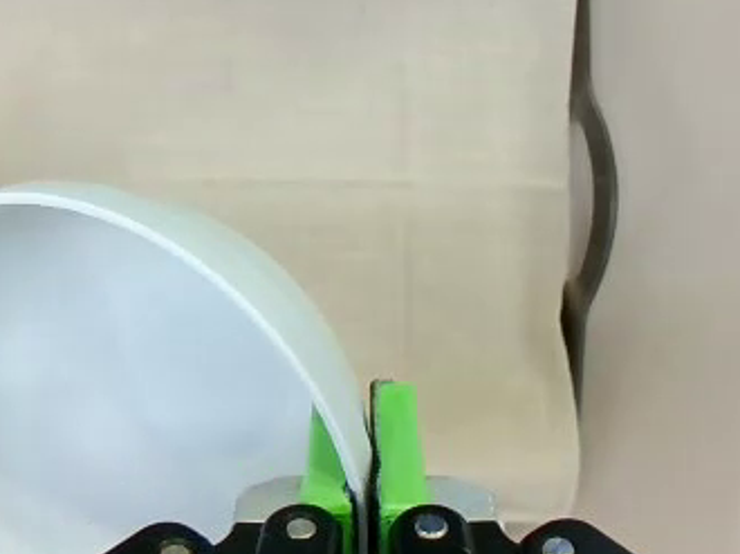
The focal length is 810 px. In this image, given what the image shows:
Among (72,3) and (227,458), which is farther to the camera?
(72,3)

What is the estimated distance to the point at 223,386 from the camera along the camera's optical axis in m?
0.172

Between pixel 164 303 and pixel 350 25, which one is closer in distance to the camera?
pixel 164 303

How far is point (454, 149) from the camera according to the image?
1.383ft

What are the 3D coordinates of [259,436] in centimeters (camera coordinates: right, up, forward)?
(-2.4, -3.5, 17.4)

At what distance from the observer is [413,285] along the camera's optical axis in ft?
1.396

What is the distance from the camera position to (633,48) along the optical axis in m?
0.419

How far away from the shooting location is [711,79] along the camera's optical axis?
0.417 m

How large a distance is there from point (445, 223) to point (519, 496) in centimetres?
15.0

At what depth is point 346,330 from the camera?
16.89 inches

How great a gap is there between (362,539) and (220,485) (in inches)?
2.52

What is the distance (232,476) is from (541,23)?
314 mm

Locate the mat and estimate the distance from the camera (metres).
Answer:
[236, 93], 0.431 metres

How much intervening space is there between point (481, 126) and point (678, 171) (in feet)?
0.370

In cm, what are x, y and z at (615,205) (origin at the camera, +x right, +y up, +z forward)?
(12.2, 3.4, 39.0)

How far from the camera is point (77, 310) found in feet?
0.546

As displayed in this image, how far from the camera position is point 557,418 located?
412 mm
